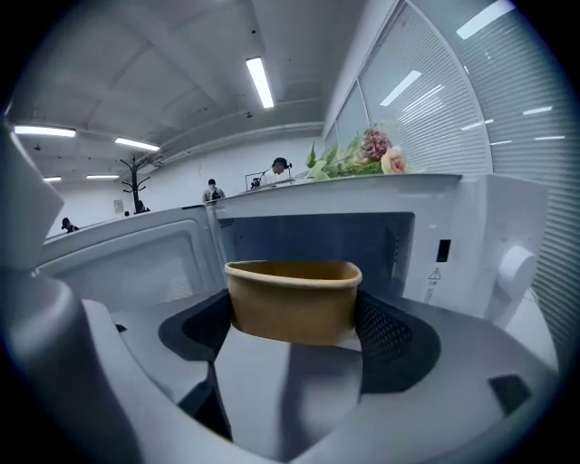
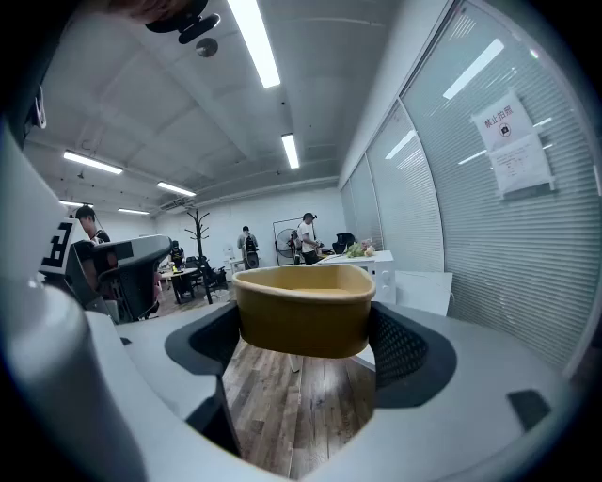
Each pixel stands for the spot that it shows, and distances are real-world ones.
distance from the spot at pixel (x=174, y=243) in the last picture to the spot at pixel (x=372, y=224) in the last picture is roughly 17.8 feet
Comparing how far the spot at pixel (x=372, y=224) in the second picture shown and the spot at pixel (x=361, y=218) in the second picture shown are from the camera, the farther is the spot at pixel (x=361, y=218) in the second picture shown.
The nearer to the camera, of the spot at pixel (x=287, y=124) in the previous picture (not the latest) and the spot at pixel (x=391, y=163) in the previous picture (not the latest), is the spot at pixel (x=391, y=163) in the previous picture (not the latest).
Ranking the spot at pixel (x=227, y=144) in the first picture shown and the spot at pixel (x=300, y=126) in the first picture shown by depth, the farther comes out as the spot at pixel (x=227, y=144) in the first picture shown.
